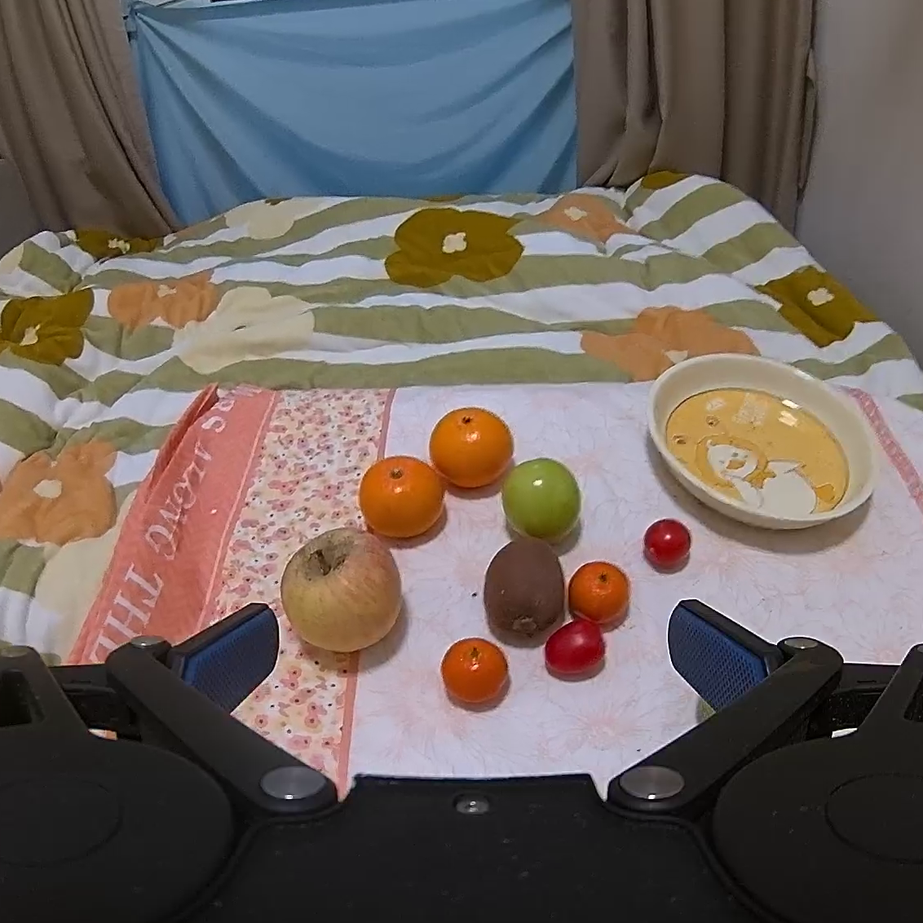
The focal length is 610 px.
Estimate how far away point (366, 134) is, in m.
1.41
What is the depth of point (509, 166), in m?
1.50
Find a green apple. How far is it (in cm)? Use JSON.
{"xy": [541, 500], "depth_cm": 38.3}
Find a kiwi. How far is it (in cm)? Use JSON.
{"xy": [525, 591], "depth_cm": 34.4}
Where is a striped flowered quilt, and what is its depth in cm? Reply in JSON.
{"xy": [403, 296], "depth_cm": 100.3}
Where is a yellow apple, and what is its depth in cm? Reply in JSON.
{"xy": [342, 591], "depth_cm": 31.7}
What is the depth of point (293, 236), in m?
1.19
